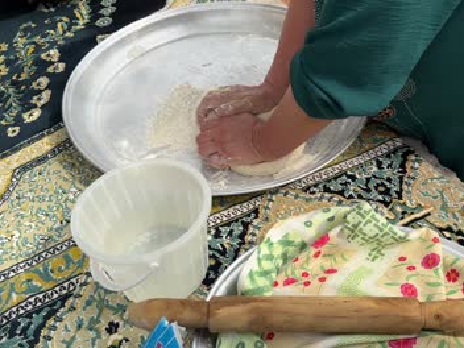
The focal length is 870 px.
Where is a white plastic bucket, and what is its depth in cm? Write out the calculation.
Pixel: (145, 230)
Edge pixels: (143, 299), (148, 161)
Span in pixels = √((148 - 143)² + (299 - 161)²) = 138 px
Real span ≈ 17.8 cm
Distance from the camera = focal length · real span / span in pixels = 870 · 17.8 / 138 = 112.2 cm
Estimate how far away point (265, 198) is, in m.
1.270
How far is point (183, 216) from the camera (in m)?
1.144
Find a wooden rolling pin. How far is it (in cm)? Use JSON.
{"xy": [326, 315], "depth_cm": 99.3}
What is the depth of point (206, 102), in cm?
142.6
